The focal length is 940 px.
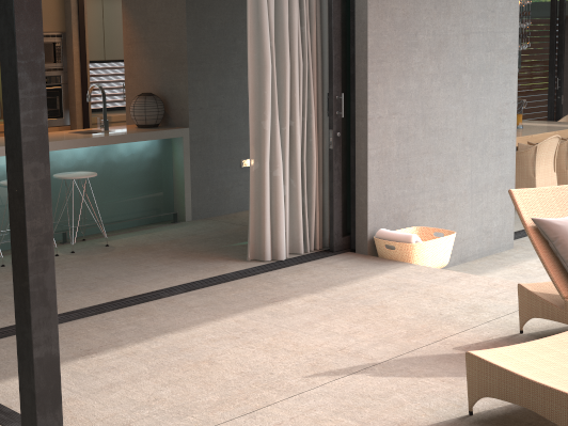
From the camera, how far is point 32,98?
3.48m

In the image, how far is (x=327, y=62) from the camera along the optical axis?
7542 millimetres

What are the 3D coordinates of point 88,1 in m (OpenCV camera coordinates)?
(-2.24, -2.42, 10.59)

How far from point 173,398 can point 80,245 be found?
3.71 metres

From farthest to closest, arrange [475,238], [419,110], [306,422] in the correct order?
[475,238] → [419,110] → [306,422]

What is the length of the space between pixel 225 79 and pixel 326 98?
1898mm

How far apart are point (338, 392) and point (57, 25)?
673 cm

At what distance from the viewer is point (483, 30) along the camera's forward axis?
27.8 feet

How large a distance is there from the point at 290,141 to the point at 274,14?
99cm

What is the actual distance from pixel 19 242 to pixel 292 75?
4064 mm

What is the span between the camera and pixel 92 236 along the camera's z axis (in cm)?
838

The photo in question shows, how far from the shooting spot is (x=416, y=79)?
7.84 metres

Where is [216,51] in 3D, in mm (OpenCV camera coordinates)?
(-657, -1561, 9077)

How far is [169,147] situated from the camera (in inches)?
355

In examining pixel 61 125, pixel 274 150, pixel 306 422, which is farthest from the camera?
pixel 61 125

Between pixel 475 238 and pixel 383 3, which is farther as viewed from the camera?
pixel 475 238

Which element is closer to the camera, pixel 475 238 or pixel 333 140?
pixel 333 140

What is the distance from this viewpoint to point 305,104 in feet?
24.4

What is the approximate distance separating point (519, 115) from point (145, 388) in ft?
60.1

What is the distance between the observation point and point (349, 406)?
449 centimetres

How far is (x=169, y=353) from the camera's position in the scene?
524cm

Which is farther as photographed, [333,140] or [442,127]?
[442,127]

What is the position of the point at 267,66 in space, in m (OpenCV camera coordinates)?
(-0.13, -1.10, 7.09)
